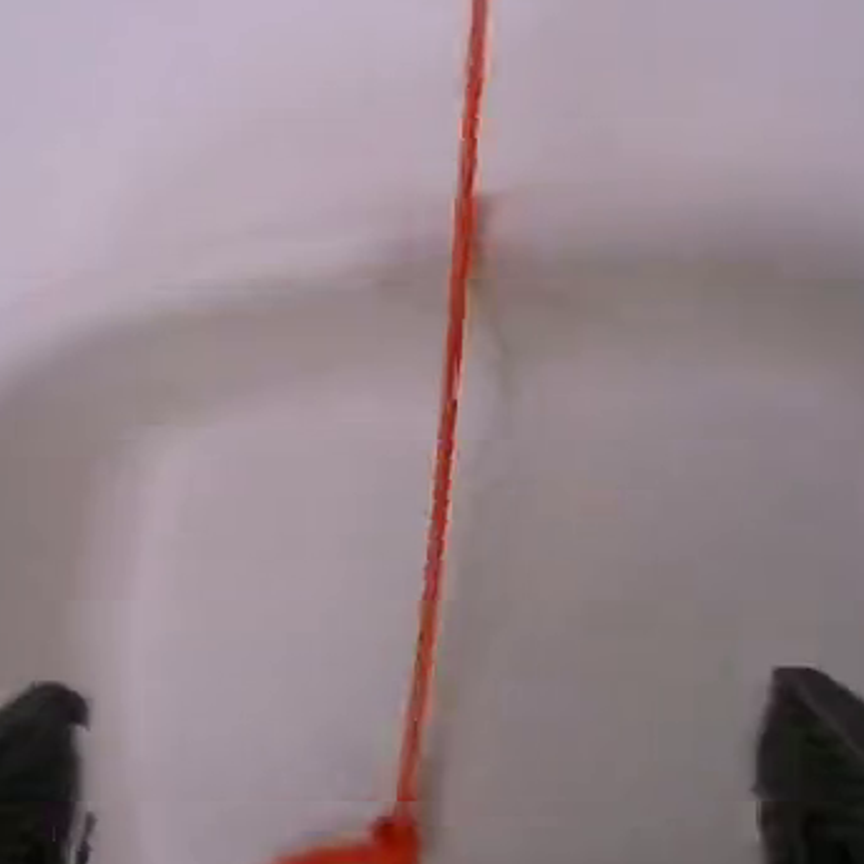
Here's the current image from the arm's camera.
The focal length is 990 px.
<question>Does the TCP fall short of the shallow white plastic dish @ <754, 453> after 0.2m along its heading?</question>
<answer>no</answer>
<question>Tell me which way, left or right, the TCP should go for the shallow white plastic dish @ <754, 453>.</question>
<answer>right</answer>
